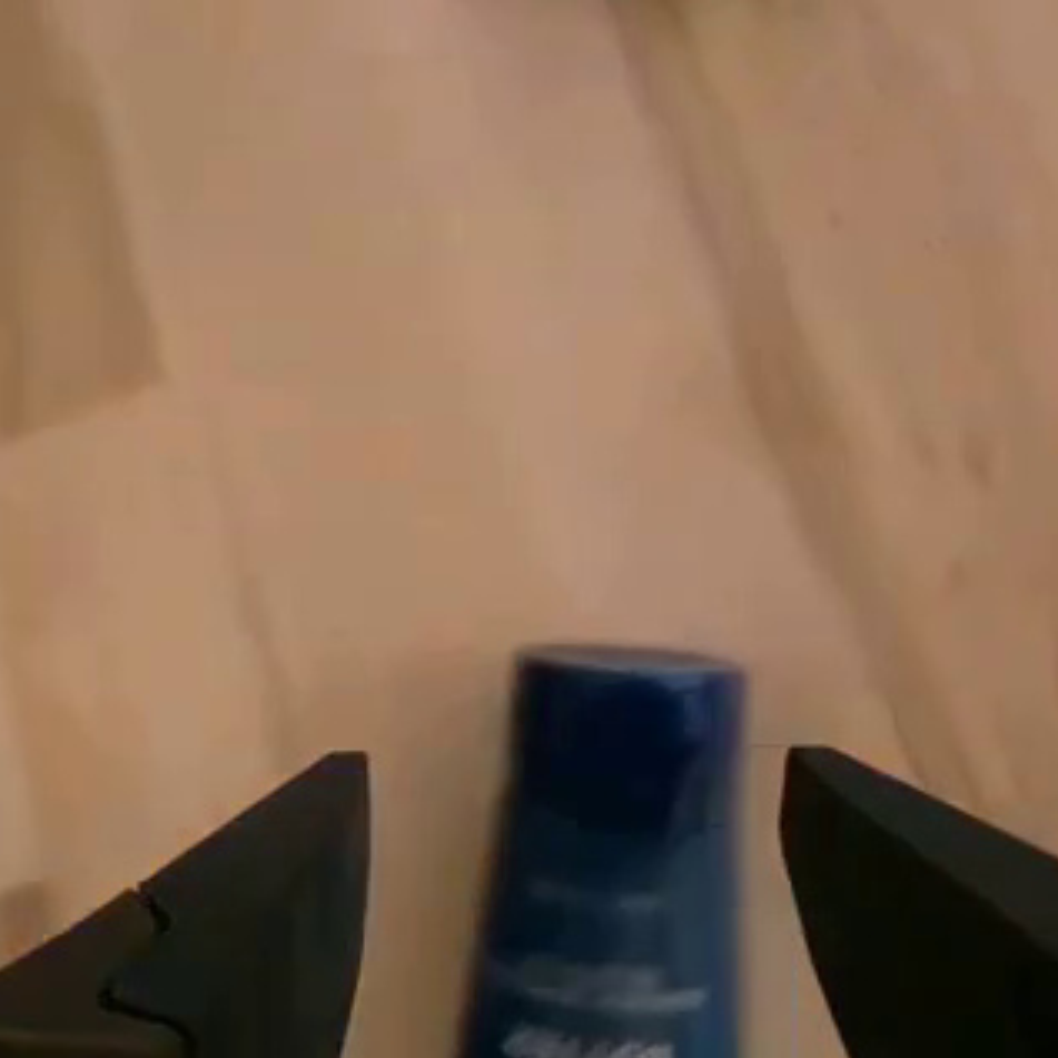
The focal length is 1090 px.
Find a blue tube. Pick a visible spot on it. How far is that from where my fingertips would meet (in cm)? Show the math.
Where the fingertips would meet: at (598, 785), depth ≈ 10.9 cm
Blue tube: at (612, 909), depth ≈ 12.4 cm
Forward = object depth − fingertip depth = 12.4 − 10.9 = 1.5 cm
Right of the fingertips ≈ 0.3 cm
Down from the fingertips ≈ 1.7 cm
Total distance = √(forward² + right² + down²) = √(1.5² + 0.3² + 1.7²) = 2.3 cm
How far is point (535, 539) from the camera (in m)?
0.16
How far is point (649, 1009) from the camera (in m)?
0.12
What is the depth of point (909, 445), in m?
0.15
